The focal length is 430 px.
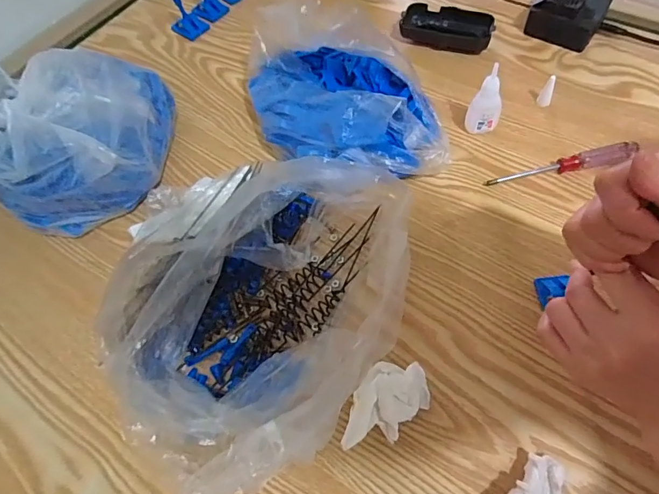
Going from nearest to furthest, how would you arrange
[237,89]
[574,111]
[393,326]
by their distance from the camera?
[393,326]
[574,111]
[237,89]

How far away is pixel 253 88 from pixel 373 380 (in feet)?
1.075

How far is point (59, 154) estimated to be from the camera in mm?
376

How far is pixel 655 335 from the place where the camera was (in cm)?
23.0

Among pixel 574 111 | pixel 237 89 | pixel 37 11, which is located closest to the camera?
pixel 574 111

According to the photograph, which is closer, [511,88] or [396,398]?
[396,398]

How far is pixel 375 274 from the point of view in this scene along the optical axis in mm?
384

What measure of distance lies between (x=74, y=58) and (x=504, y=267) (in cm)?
46.8

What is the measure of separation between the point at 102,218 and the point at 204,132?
0.470ft

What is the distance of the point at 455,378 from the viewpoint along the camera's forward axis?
0.338m

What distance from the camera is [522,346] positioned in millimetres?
343

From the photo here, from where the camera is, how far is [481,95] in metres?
0.422

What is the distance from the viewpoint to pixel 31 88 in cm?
43.3

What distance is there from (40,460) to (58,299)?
139mm

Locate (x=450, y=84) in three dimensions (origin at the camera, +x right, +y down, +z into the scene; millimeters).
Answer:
(142, -189, 494)

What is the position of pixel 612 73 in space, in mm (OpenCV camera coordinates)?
(329, -202, 477)

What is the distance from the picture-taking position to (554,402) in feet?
1.049

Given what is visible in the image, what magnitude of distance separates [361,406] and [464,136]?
0.989 feet

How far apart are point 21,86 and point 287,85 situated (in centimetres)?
24.7

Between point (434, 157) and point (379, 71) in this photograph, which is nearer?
point (434, 157)

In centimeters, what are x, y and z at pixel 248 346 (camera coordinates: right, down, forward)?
(-6.6, 8.3, 36.7)

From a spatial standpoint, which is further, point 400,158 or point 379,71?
point 379,71

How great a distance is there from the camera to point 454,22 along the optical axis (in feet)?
1.738
